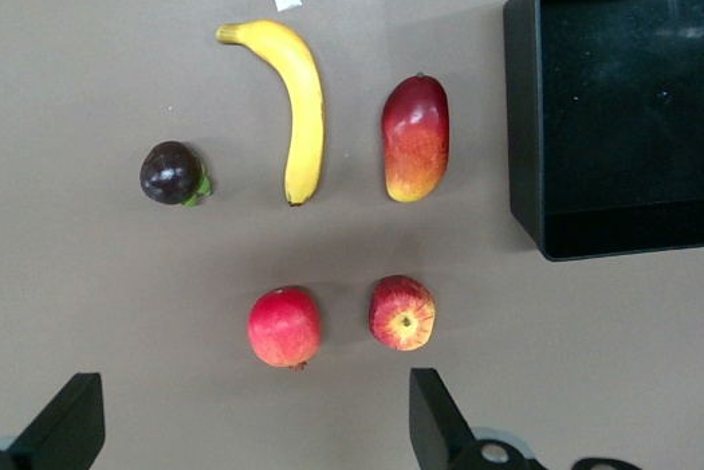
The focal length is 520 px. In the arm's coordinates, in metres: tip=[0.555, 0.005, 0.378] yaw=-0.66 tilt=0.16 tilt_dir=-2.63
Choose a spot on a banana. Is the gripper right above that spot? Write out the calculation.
Banana: at (271, 39)
Spot straight below the gripper: (303, 166)
Offset right in the picture ≈ -0.027 m
Offset up in the picture ≈ 0.120 m
Picture right, in the arm's axes = (cos(yaw), sin(yaw)) = (cos(-0.66), sin(-0.66)) = (0.790, -0.613)
Picture up, in the arm's axes = (-sin(yaw), cos(yaw)) = (0.613, 0.790)
Move = offset right * picture right + offset up * picture up = -0.027 * (0.790, -0.613) + 0.120 * (0.613, 0.790) = (0.052, 0.111) m
New position = tip + move = (0.555, 0.005) + (0.052, 0.111) = (0.607, 0.116) m
Length of the move = sqrt(0.052^2 + 0.111^2) = 0.123 m
Lined up (within 0.02 m)? 0.123 >= 0.02, so no
